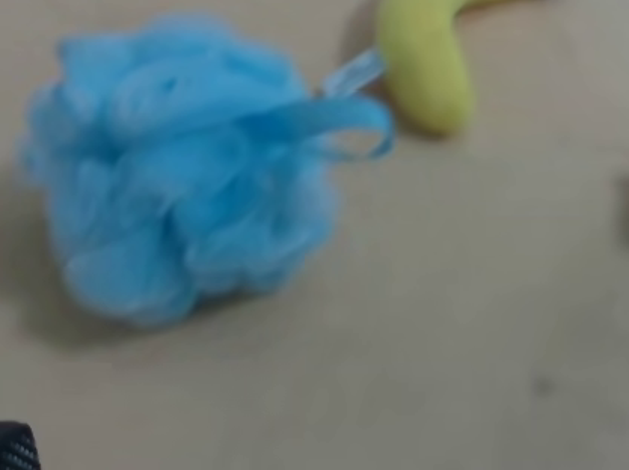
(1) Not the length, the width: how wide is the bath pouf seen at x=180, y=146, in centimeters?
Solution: approx. 14.1 centimeters
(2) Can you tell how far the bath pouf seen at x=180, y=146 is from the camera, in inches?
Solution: approx. 15.1 inches
